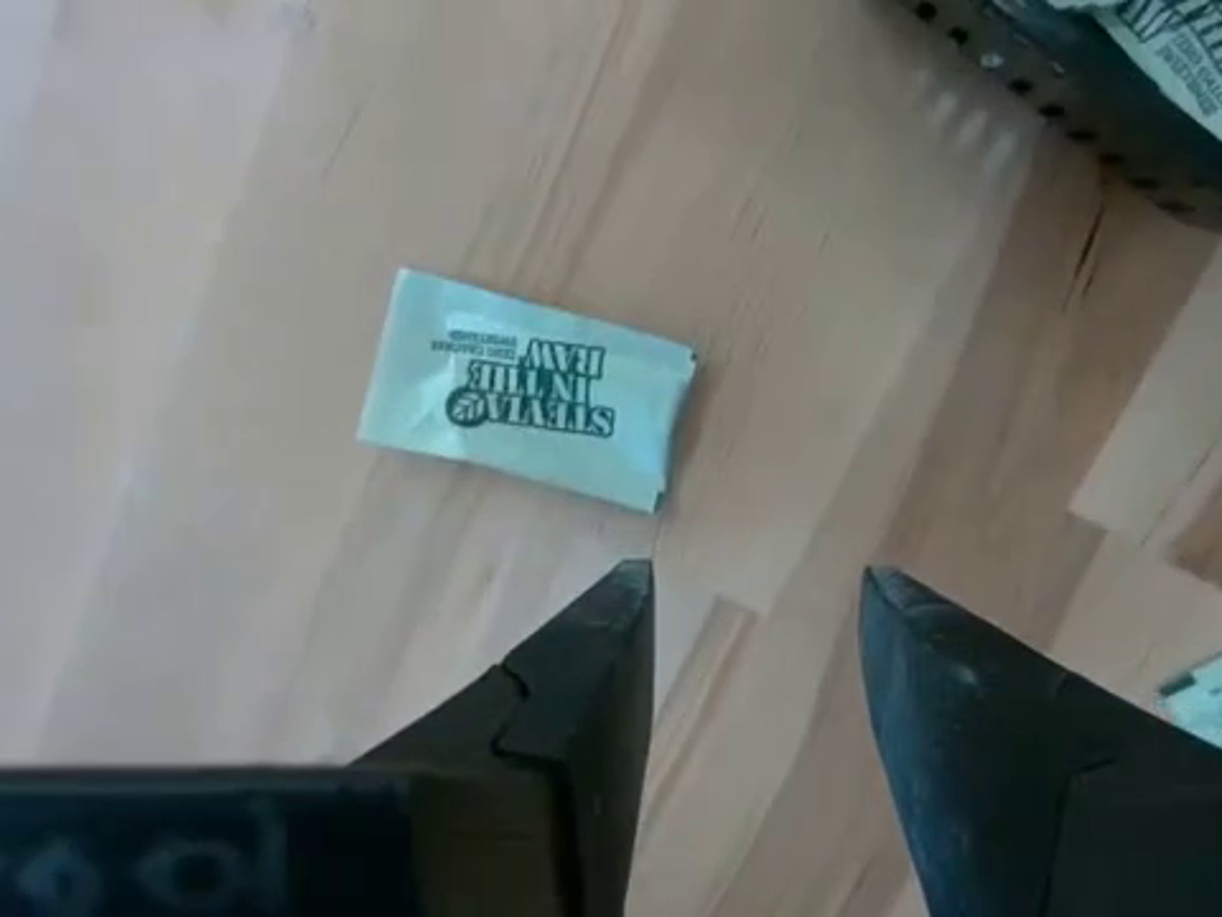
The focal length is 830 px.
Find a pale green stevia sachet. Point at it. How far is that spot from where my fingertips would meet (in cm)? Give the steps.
Where the fingertips would meet: pixel (769, 610), depth ≈ 11.0 cm
Pale green stevia sachet: pixel (525, 390), depth ≈ 16.5 cm
Ahead = object depth − fingertip depth = 16.5 − 11.0 = 5.5 cm
Right of the fingertips ≈ -4.3 cm
Down from the fingertips ≈ -3.4 cm
Straight-line distance = √(ahead² + right² + down²) = √(5.5² + (-4.3)² + (-3.4)²) = 7.8 cm
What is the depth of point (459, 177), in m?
0.161
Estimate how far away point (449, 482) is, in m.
0.172
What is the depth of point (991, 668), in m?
0.076
